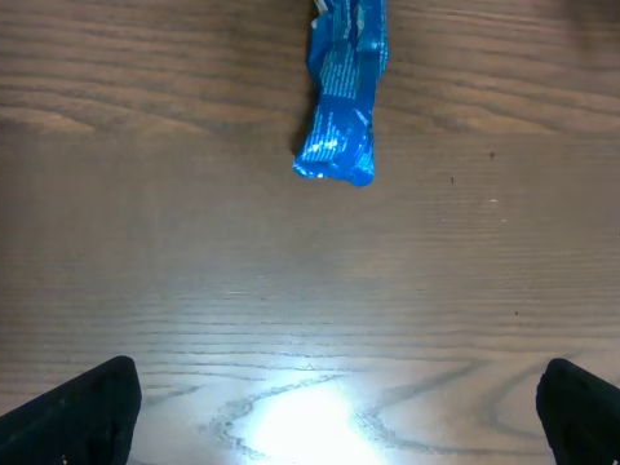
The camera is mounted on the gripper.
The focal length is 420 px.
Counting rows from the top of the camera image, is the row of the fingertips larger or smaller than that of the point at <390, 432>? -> smaller
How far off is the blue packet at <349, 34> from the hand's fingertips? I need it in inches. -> 9.8 in
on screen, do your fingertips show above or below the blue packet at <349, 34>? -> below
